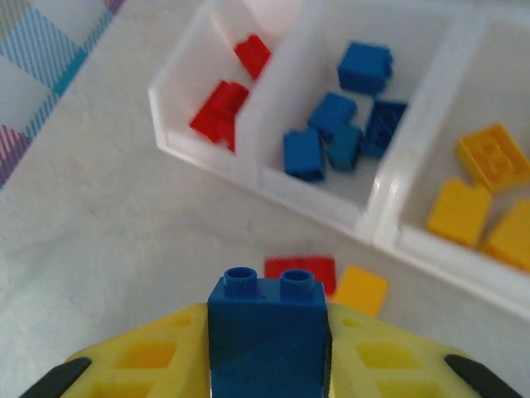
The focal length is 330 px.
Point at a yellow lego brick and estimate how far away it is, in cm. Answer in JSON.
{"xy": [492, 157], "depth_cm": 24.0}
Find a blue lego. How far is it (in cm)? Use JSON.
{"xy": [365, 66], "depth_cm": 29.2}
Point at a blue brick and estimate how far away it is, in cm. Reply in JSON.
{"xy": [385, 116], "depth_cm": 28.4}
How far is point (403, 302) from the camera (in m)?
0.25
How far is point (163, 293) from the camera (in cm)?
32.7
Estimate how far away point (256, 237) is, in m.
0.31
